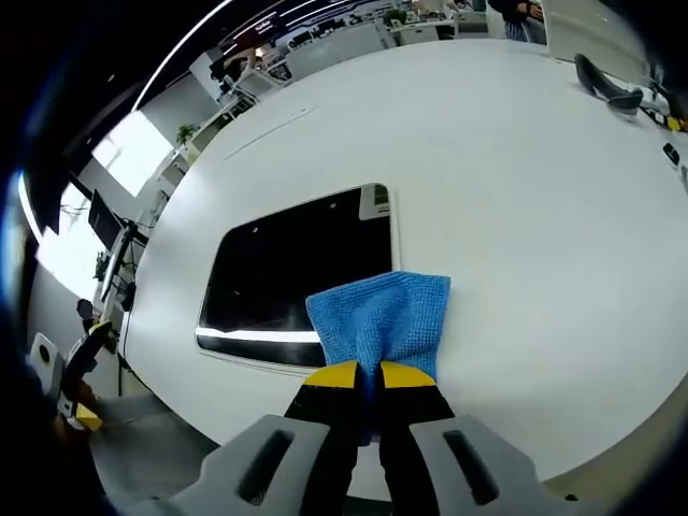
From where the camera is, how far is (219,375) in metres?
0.176

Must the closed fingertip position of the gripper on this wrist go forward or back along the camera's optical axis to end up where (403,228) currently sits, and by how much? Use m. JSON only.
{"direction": "forward", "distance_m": 0.050}

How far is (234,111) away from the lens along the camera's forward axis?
3.131 metres

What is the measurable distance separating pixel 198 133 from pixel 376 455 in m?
4.791

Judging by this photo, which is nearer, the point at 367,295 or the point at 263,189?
the point at 367,295

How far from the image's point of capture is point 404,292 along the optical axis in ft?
0.386

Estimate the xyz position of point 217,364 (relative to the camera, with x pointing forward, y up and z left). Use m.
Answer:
(0.183, -0.106, 0.143)

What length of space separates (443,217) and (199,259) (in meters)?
0.329

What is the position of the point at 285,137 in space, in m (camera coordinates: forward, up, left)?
(0.367, 0.236, 0.136)

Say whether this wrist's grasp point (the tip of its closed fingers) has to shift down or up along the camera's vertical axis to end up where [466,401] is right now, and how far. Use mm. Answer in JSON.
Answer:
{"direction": "down", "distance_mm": 29}

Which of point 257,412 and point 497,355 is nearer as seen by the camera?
point 497,355

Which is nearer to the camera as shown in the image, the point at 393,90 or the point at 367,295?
the point at 367,295

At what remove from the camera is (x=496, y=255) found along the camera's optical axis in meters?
0.140

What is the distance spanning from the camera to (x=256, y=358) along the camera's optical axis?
0.167 meters

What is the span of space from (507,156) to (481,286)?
14.5cm

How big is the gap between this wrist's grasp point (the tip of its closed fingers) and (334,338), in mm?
27

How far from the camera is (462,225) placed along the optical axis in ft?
0.526

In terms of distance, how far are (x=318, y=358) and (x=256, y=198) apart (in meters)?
0.240

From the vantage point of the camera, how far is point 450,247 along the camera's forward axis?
15.6cm

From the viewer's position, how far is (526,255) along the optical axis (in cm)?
13.1

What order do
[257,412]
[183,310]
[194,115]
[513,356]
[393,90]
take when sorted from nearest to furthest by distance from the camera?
[513,356]
[257,412]
[183,310]
[393,90]
[194,115]

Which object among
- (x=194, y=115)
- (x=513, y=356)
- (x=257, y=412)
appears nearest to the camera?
(x=513, y=356)

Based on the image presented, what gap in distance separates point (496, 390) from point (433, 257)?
10.3cm

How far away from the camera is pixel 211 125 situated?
3.131 metres

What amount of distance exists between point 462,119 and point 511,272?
0.678 feet

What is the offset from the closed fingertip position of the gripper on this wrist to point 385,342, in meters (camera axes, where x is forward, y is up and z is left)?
(-0.018, 0.014, -0.003)

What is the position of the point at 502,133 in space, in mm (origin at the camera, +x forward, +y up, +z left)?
(189, 146, -165)
